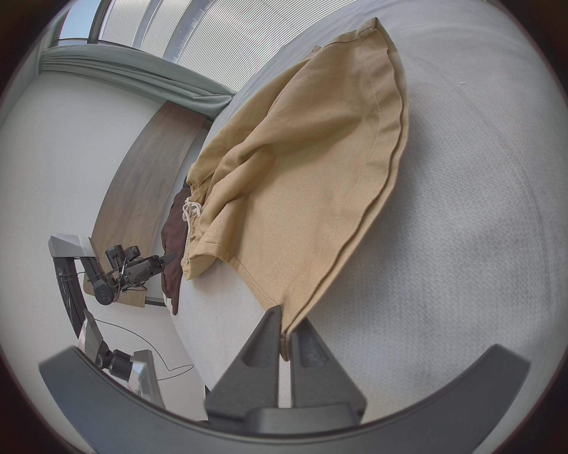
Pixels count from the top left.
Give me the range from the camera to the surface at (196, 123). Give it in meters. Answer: About 1.021 meters
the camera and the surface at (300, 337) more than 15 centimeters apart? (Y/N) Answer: N
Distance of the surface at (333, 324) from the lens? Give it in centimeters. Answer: About 7.5 centimeters
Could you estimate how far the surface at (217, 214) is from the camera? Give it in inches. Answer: About 7.4 inches
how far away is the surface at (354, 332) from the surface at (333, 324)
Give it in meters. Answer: About 0.013 meters
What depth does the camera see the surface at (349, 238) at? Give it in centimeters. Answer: About 7.0 centimeters
